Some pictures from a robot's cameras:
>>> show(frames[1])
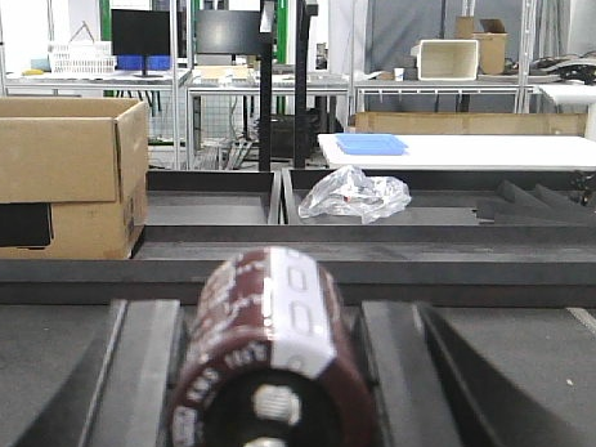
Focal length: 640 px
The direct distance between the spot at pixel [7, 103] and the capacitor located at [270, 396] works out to 1.13 m.
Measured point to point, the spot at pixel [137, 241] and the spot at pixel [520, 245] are 0.75 m apart.
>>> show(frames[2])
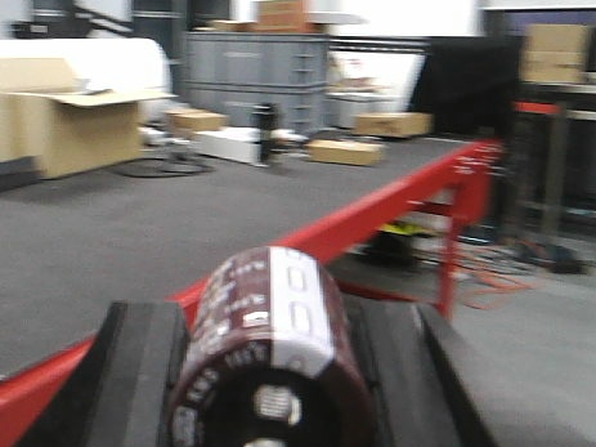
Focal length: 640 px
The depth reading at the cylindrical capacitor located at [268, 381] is 0.09 m.
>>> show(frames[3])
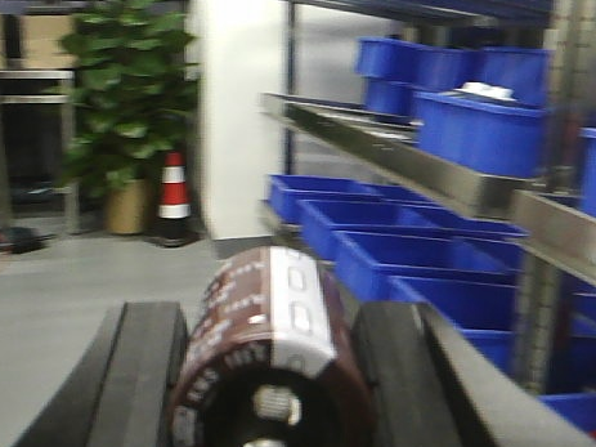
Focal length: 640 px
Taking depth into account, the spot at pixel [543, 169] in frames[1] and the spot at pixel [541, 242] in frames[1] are 0.73 m apart.
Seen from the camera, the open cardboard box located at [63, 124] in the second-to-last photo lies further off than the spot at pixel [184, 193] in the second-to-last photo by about 0.44 m.
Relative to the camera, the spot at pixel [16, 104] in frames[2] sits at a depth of 1.87 m.
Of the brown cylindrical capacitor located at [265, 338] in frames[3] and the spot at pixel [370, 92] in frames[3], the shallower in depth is the brown cylindrical capacitor located at [265, 338] in frames[3].
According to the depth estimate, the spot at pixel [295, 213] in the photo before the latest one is 1.42 m from the camera.
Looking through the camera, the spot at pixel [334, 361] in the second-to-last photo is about 0.09 m away.
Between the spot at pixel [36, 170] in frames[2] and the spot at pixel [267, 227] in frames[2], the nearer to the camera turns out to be the spot at pixel [267, 227] in frames[2].
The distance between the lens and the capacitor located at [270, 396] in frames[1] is 0.09 m.
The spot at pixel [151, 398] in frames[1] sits 0.09 m from the camera.
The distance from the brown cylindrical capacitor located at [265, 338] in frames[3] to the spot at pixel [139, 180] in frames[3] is 3.47 m.
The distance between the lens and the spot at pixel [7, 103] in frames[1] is 1.07 m.
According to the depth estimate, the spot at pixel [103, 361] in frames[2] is 0.10 m from the camera.
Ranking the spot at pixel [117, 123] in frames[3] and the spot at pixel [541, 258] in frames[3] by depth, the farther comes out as the spot at pixel [117, 123] in frames[3].
